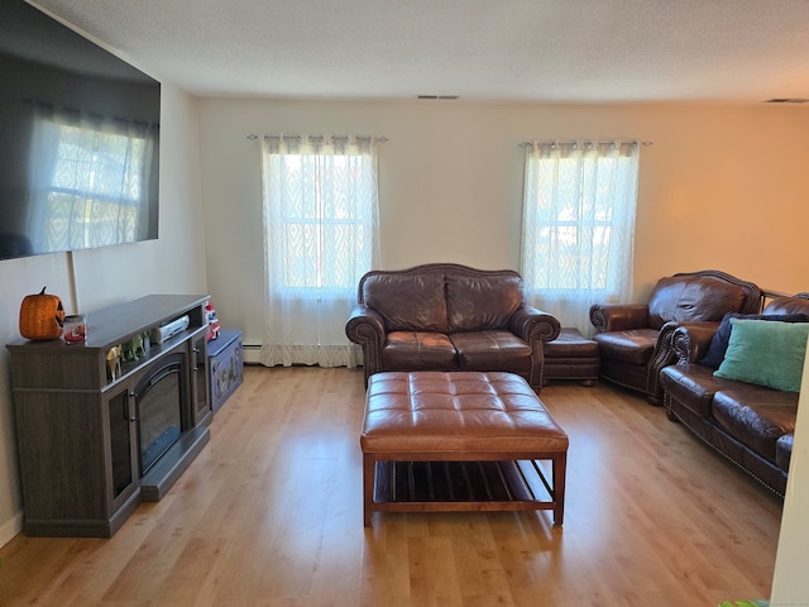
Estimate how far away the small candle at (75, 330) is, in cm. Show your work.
Edges: (74, 314), (74, 343)
True span ≈ 12.3 cm
Span in the image = 343 - 314 = 29 px
Focal length ≈ 550 px
Depth = focal length · true span / span in the image = 550 · 12.3 / 29 = 233.3 cm
